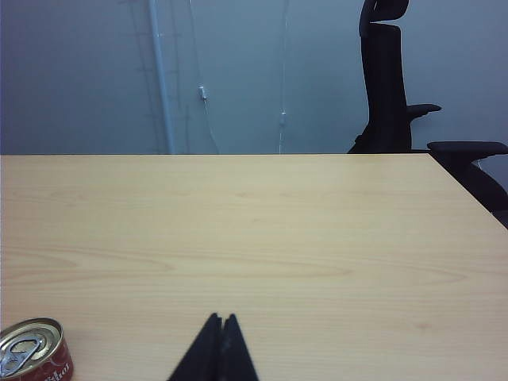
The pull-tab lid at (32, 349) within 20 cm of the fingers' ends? No.
